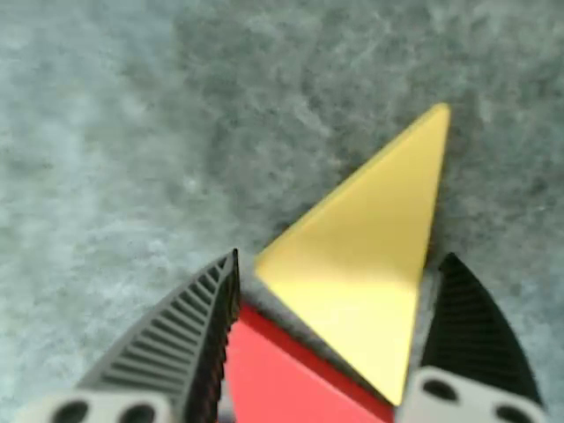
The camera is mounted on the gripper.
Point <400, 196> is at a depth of 4.3 in.
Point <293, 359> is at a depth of 5.4 in.
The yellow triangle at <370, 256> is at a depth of 4.6 in.
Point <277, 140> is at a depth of 4.8 in.
